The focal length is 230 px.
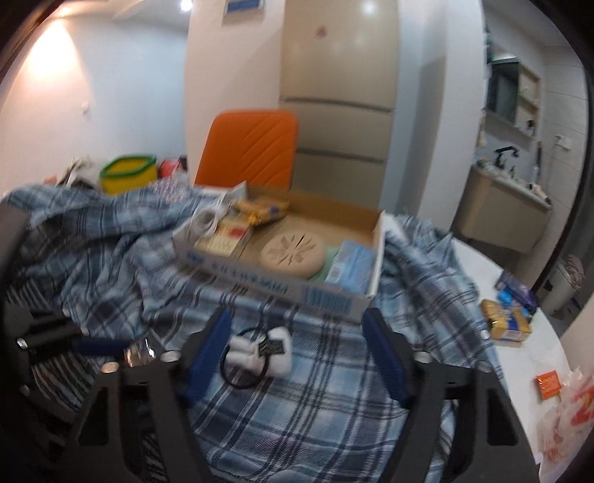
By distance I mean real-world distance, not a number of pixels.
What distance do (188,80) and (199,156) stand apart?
65.3 centimetres

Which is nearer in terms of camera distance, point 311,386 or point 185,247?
point 311,386

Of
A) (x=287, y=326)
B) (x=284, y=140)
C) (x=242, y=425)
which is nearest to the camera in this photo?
(x=242, y=425)

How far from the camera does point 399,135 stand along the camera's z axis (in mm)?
1264

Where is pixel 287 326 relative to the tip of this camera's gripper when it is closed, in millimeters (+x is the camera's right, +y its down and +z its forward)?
(-9, 32, 68)

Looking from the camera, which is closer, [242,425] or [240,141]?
[242,425]

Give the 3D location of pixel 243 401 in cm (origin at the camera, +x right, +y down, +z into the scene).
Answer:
(-4.1, 11.4, 14.2)

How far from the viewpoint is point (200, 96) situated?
1.300 m

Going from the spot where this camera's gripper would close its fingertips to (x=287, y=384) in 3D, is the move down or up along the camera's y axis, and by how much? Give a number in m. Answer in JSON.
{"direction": "down", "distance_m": 0.069}

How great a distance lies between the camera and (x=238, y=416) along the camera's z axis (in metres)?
0.131

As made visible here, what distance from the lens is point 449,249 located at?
11.86 inches

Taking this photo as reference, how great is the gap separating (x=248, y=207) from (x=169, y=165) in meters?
2.766

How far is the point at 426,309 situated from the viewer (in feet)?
0.685

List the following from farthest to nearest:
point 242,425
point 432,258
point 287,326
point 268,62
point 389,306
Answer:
point 268,62 → point 432,258 → point 389,306 → point 287,326 → point 242,425

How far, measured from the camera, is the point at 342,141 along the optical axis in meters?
0.911

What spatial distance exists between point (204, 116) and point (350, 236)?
1640 millimetres

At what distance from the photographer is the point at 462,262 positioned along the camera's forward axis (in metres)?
0.310

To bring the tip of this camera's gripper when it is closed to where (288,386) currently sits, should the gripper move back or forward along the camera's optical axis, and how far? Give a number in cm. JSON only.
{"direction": "forward", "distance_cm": 2.8}

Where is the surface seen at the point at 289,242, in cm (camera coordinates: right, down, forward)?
(-0.9, -1.0, 27.8)

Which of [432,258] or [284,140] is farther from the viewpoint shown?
[284,140]

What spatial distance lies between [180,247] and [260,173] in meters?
0.435

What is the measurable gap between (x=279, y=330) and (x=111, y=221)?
12.16 inches

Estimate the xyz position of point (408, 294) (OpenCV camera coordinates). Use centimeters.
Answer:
(12.8, 5.0, 23.6)

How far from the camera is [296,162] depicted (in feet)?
3.314

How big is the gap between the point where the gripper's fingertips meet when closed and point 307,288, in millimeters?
79

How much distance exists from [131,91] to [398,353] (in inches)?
127.23

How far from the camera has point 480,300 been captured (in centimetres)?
24.1
